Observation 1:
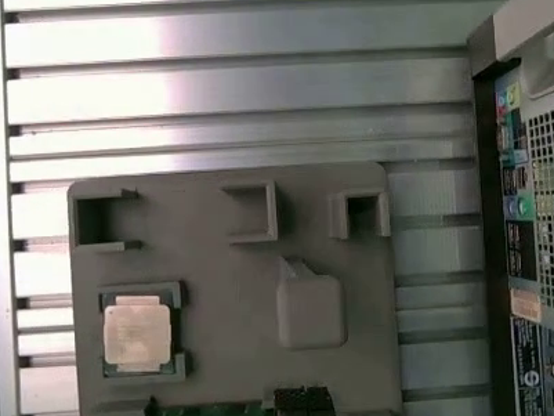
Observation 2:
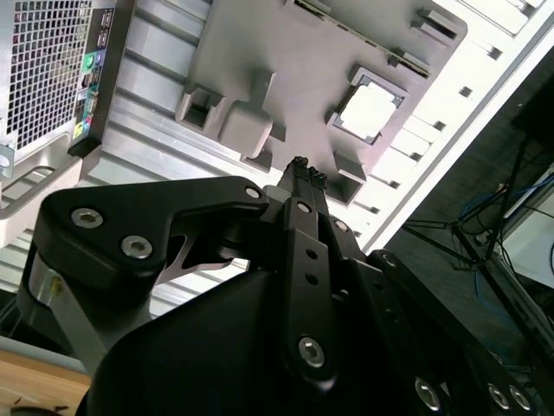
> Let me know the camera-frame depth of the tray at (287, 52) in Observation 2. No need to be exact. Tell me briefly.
Depth: 32 centimeters.
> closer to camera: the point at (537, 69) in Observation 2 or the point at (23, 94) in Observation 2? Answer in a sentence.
The point at (23, 94) in Observation 2 is closer to the camera.
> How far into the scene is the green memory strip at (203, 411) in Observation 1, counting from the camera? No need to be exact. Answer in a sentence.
The camera is 36 centimeters from the green memory strip at (203, 411) in Observation 1.
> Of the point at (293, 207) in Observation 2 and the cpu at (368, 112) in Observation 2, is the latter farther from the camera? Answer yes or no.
Yes
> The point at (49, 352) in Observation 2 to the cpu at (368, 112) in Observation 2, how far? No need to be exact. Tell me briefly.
The distance is about 100 centimeters.
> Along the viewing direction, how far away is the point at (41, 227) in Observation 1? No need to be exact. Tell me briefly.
It's roughly 38 centimeters from the lens.
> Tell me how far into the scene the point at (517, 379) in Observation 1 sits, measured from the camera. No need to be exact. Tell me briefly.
Roughly 37 centimeters.
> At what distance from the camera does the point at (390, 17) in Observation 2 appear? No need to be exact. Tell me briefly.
30 centimeters, roughly.
